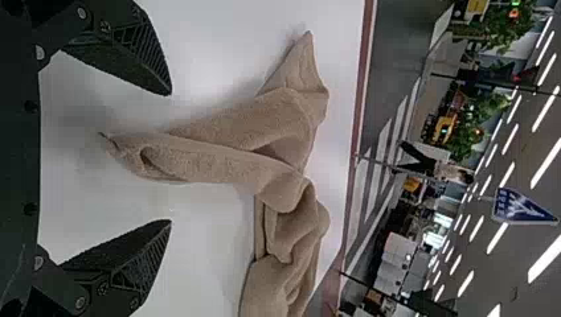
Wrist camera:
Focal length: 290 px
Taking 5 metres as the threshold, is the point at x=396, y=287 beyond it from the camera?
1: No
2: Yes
2
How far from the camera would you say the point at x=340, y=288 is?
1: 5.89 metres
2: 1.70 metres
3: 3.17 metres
1
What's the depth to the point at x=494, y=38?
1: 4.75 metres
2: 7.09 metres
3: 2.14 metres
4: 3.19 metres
2
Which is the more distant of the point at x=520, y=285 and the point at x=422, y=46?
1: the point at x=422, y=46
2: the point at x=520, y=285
1
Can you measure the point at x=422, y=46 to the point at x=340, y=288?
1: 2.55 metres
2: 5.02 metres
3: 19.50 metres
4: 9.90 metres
2
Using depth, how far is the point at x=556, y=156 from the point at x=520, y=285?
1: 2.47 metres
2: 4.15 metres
1
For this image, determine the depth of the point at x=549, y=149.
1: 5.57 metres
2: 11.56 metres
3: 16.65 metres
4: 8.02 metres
1
